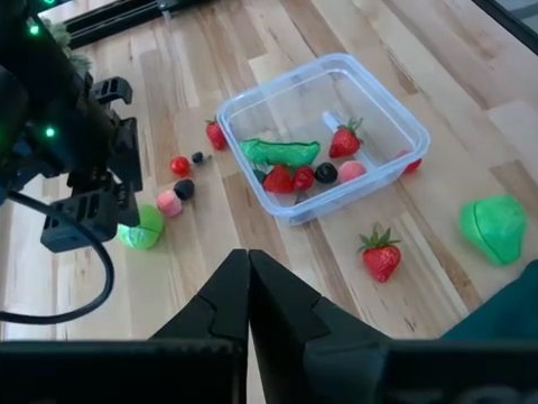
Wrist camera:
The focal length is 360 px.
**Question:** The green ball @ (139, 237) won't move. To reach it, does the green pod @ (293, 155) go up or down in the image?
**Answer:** down

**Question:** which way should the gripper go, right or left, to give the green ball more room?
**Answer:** right

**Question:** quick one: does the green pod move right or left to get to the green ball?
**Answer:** left

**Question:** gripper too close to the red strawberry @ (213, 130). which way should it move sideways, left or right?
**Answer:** right

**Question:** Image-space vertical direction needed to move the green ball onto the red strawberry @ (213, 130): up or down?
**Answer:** up

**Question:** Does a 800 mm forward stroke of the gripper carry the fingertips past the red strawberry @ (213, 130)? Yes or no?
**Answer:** yes

